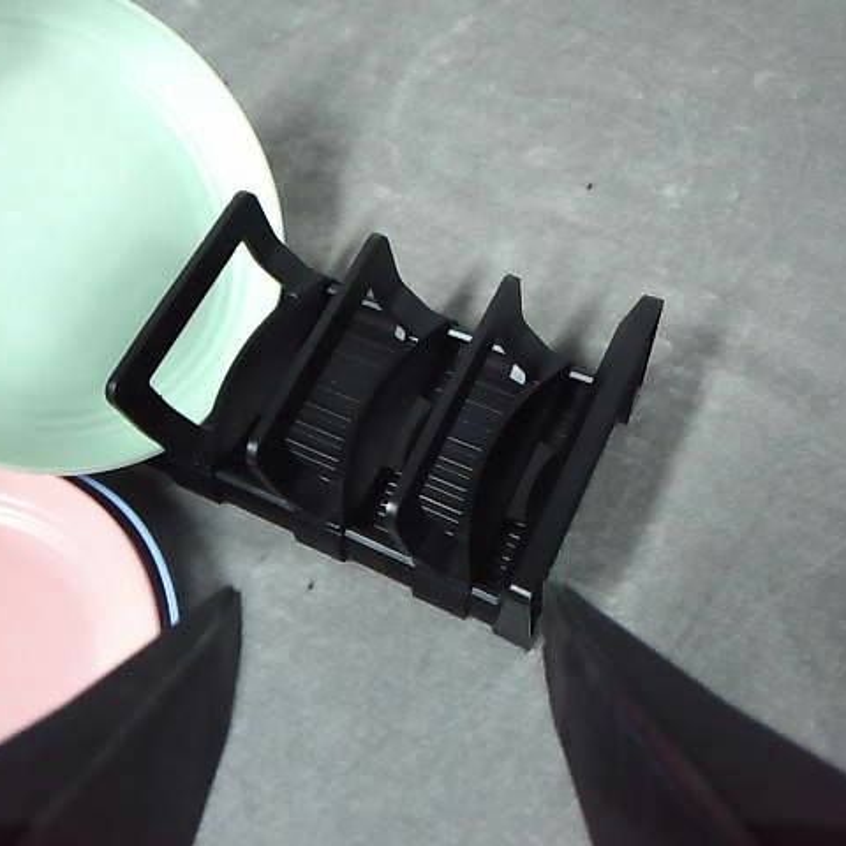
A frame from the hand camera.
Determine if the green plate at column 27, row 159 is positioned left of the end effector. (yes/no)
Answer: yes
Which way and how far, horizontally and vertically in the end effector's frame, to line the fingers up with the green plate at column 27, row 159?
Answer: left by 14.8 centimeters, then up by 5.4 centimeters
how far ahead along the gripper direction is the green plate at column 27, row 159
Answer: 24.0 centimeters
